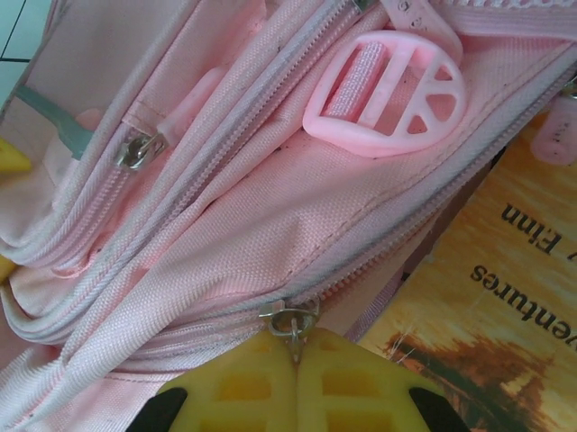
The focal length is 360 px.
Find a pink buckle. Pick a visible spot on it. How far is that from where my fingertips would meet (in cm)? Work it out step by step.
Where the fingertips would meet: at (296, 351), depth ≈ 9.3 cm
Pink buckle: at (388, 98), depth ≈ 9.6 cm
Ahead = object depth − fingertip depth = 9.6 − 9.3 = 0.3 cm
Right of the fingertips ≈ 2.5 cm
Down from the fingertips ≈ -6.7 cm
Total distance = √(ahead² + right² + down²) = √(0.3² + 2.5² + (-6.7)²) = 7.2 cm
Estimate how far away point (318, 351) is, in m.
0.078
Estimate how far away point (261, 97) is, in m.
0.104
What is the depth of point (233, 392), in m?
0.070
